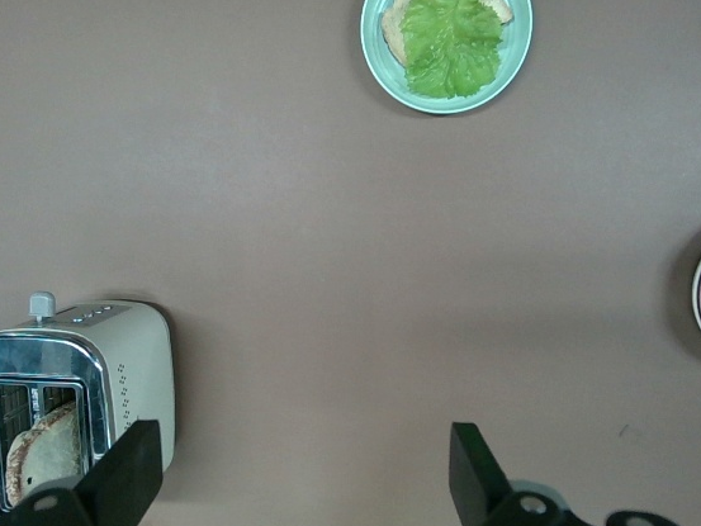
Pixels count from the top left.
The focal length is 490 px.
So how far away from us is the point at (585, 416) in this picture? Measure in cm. 65.1 centimeters
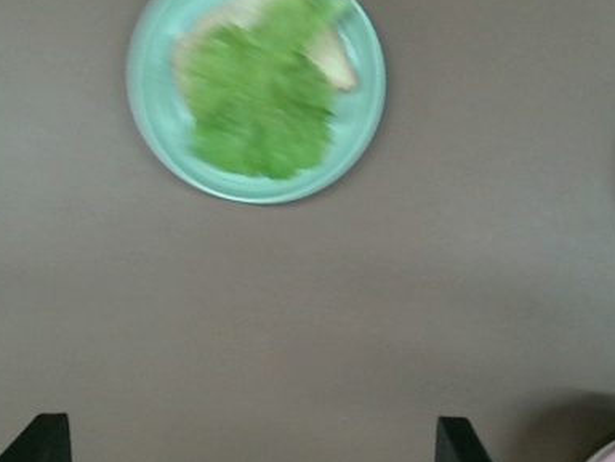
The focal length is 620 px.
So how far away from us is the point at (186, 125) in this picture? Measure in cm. 50.0 centimeters
